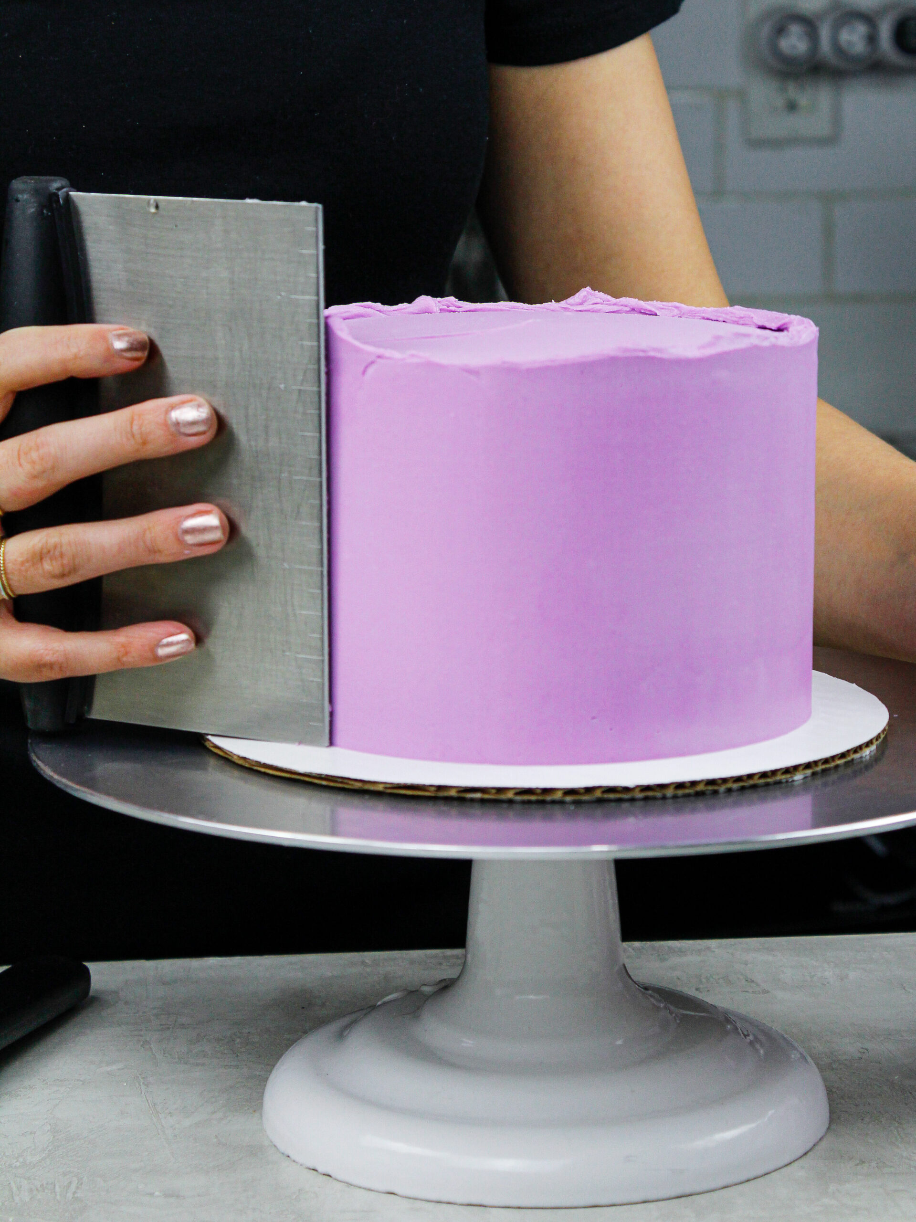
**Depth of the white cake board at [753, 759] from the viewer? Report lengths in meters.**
0.796 meters

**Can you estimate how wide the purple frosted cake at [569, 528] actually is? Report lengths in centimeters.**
18.0 centimeters

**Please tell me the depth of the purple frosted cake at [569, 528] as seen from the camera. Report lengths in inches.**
30.8 inches

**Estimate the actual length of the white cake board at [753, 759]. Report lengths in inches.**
9.9 inches

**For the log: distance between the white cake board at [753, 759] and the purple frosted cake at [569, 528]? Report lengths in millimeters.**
112 millimeters

